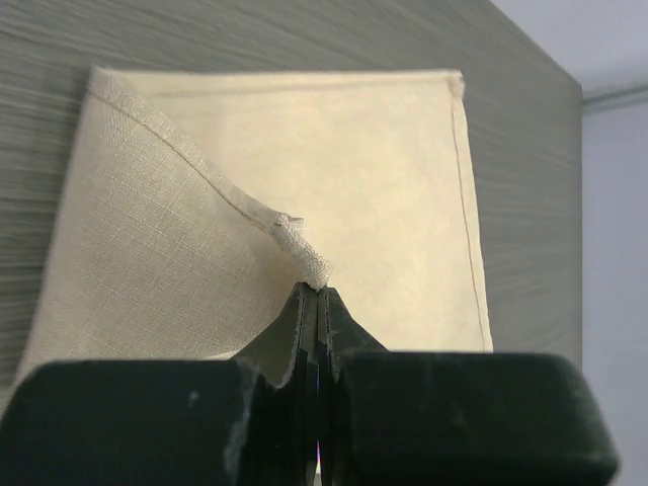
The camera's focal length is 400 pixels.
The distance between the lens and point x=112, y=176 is 16.4 cm.
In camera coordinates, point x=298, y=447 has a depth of 6.4 cm.
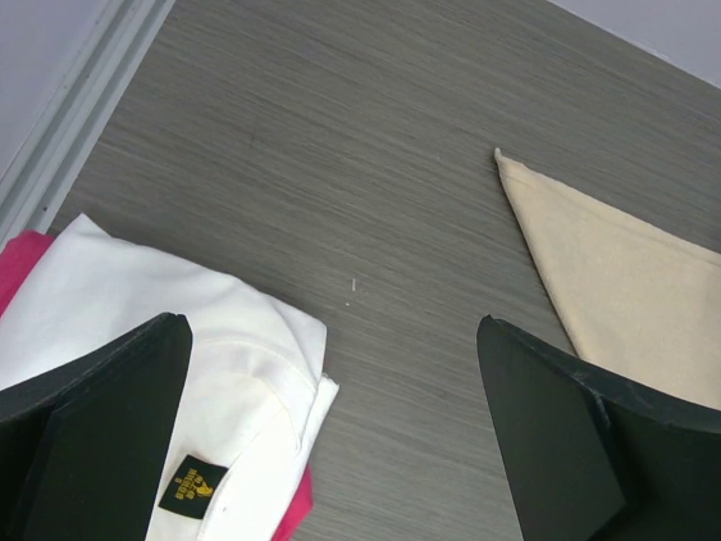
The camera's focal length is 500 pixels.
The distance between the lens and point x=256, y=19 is 45.8 cm.
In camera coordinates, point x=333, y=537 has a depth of 39.2 cm.
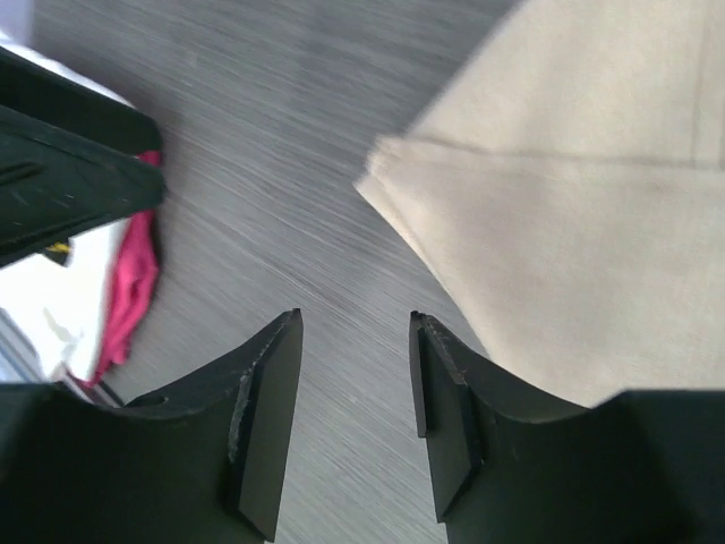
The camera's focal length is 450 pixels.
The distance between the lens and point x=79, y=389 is 46.7 cm.
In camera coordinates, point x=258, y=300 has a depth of 32.9 cm.
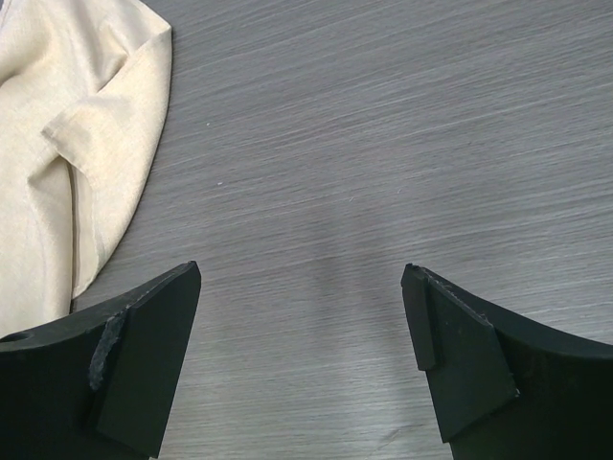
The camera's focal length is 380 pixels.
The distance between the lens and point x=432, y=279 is 12.6 cm.
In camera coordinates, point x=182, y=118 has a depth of 37.4 cm.
